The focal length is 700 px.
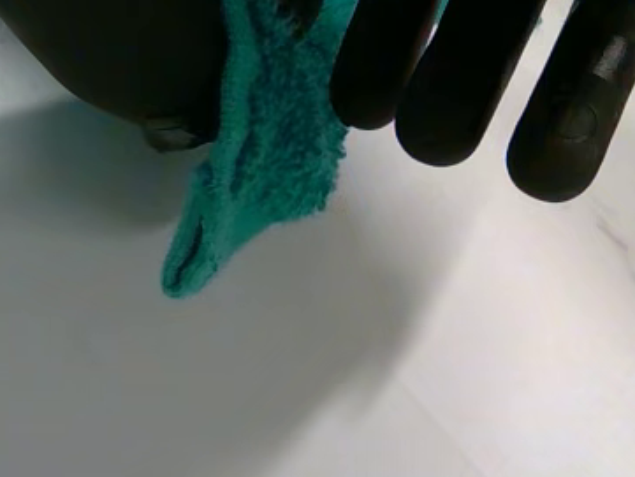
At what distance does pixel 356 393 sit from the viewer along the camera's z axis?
6.06 inches

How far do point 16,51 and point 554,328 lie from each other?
170mm

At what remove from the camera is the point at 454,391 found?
173 mm

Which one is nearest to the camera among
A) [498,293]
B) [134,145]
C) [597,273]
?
[134,145]

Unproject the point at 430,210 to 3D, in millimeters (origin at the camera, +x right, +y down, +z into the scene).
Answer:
(35, -9, 214)

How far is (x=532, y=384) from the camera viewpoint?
193 millimetres

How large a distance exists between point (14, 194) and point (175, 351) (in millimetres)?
43

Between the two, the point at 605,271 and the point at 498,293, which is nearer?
the point at 498,293

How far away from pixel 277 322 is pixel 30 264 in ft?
0.169

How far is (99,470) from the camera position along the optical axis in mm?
114

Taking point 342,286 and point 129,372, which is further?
point 342,286

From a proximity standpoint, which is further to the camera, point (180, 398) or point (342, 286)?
point (342, 286)

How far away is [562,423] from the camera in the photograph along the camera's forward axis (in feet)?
0.627

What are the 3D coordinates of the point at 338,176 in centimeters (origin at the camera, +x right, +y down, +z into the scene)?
(0.6, -1.8, 19.6)

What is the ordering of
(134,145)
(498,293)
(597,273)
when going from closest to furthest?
(134,145)
(498,293)
(597,273)

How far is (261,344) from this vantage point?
146 mm

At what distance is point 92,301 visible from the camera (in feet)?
0.425

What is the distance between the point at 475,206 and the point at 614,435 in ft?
0.265

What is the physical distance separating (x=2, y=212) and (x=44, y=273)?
1.5 centimetres

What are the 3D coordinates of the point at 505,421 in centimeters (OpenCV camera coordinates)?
(4.8, 4.6, 17.8)

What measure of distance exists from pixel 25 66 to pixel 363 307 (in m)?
0.096

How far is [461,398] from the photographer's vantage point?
0.173 metres

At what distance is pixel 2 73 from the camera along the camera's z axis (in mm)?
149
